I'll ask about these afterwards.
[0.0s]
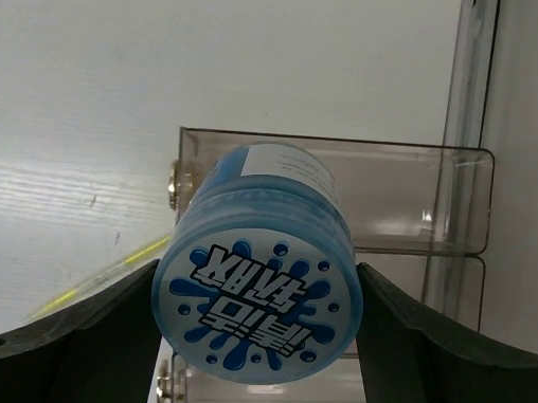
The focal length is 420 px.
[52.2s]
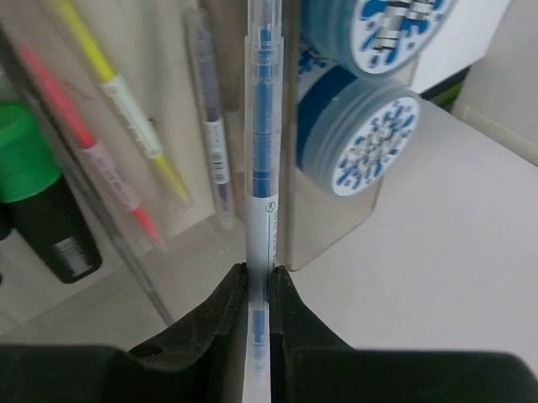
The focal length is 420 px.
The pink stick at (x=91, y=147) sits 175 mm from the camera.
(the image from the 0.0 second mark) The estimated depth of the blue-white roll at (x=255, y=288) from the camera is 120 mm.
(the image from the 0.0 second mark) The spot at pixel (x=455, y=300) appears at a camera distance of 351 mm.
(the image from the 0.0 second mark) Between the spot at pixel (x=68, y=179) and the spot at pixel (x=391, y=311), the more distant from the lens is the spot at pixel (x=68, y=179).
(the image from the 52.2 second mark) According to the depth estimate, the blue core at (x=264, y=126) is 113 mm from the camera.
